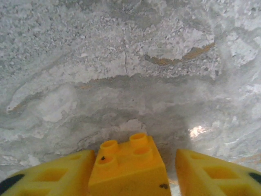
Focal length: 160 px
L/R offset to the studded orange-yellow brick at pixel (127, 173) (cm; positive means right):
-0.3
